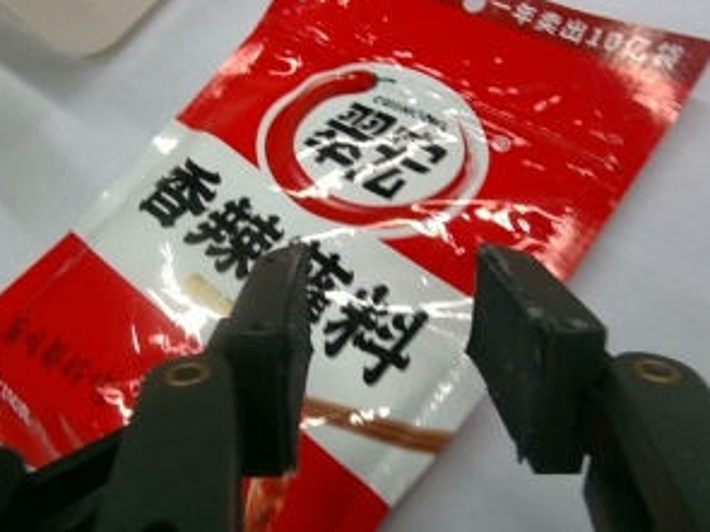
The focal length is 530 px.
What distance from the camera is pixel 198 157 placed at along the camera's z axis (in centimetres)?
20.1

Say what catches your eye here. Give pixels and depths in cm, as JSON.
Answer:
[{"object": "packet", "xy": [383, 164], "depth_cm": 17.8}]

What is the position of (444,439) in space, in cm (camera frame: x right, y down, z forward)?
(2.4, 4.6, 13.7)

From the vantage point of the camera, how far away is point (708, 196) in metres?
0.150

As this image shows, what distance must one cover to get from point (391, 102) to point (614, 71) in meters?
0.075

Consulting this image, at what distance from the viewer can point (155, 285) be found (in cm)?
17.9

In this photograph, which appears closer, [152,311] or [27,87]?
[152,311]

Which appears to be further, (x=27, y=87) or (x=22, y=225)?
(x=27, y=87)

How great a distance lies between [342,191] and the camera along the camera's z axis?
0.177 m

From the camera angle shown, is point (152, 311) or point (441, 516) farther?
point (152, 311)

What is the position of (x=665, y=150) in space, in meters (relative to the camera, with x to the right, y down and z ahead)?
(0.096, -0.036, 0.159)

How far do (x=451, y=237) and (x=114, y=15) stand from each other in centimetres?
17.7

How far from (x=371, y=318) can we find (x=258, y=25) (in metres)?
0.143

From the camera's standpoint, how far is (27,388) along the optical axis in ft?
0.548

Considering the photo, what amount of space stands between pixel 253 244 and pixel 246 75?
0.258ft

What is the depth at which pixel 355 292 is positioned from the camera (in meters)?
0.161

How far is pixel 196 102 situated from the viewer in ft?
0.702

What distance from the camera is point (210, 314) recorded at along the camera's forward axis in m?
0.169
